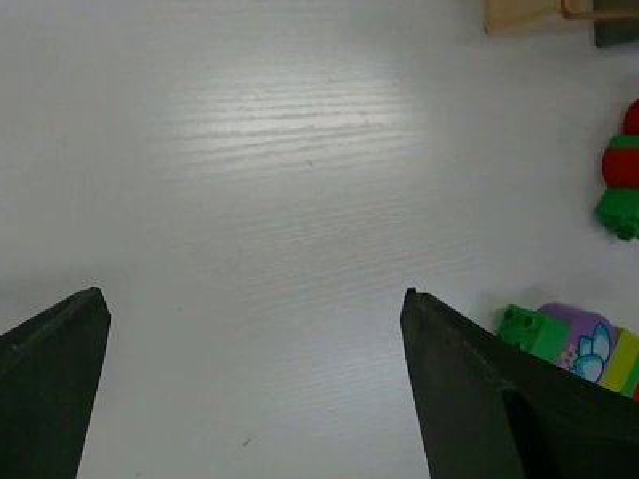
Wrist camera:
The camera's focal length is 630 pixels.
In a left-right mirrored copy of this photo, which side shows the small green brick near (634, 213), right or left?
Left.
If the arm adds an item to the right end of the row formed by the small dark green lego near (535, 334) and the small green brick near (634, 213), which one does it go next to, the small dark green lego near (535, 334) or the small green brick near (634, 213)?
The small green brick.
